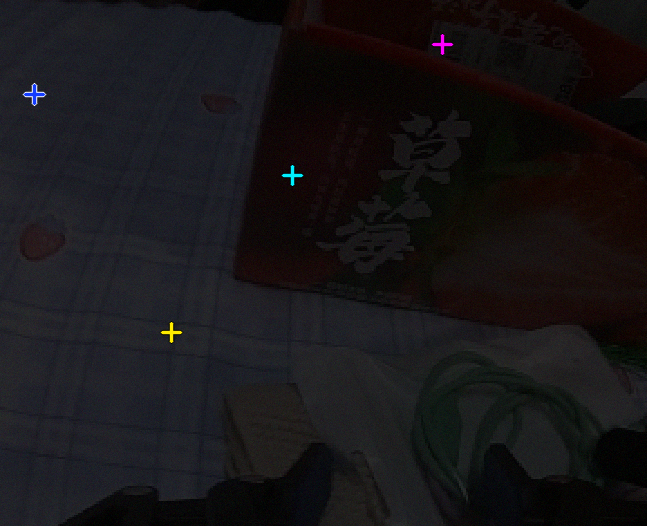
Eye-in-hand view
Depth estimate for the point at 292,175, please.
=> 20.3 centimetres.
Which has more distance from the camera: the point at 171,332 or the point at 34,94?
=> The point at 34,94.
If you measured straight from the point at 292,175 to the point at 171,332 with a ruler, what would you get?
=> 8.4 centimetres.
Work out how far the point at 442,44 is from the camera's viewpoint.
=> 37.3 centimetres.
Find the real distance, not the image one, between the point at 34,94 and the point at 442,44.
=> 29.7 centimetres.
